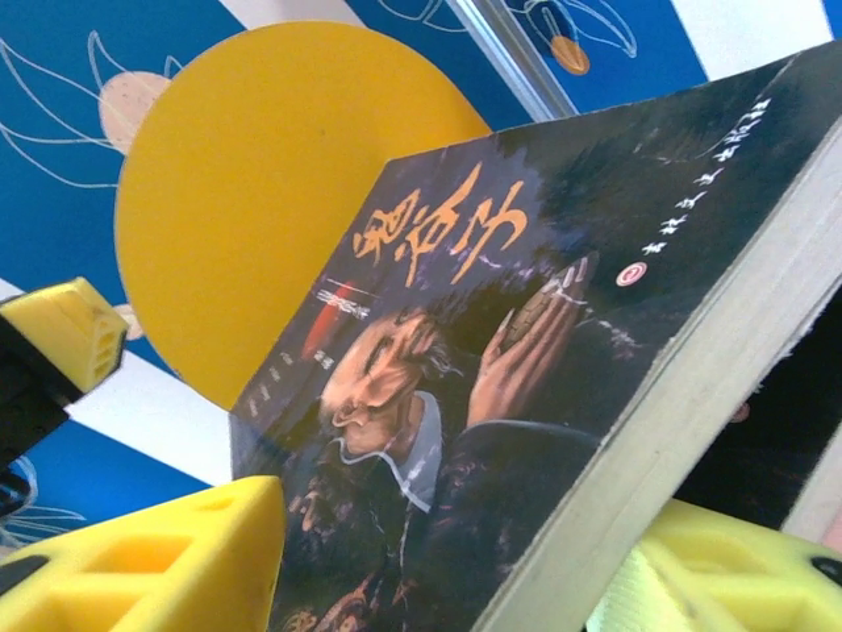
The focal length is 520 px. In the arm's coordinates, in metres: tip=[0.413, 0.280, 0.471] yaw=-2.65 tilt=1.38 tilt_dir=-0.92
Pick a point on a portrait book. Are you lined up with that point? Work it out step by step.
Portrait book: pixel (526, 290)
Going straight down, the gripper lands at: (425, 501)
Gap right in the picture ≈ 0.030 m
Gap up in the picture ≈ 0.034 m
Picture right, in the arm's axes = (cos(yaw), sin(yaw)) = (cos(-2.65), sin(-2.65)) = (-0.882, -0.472)
Picture up, in the arm's axes = (-sin(yaw), cos(yaw)) = (0.472, -0.882)
Move = gap right · picture right + gap up · picture up = 0.030 · (-0.882, -0.472) + 0.034 · (0.472, -0.882) = (-0.010, -0.044) m
Target = tip + move = (0.413, 0.280) + (-0.010, -0.044) = (0.403, 0.236) m
Length of the move = √((-0.010)² + (-0.044)²) = 0.045 m
Lined up (within 0.02 m)? 0.045 ≥ 0.02, so no
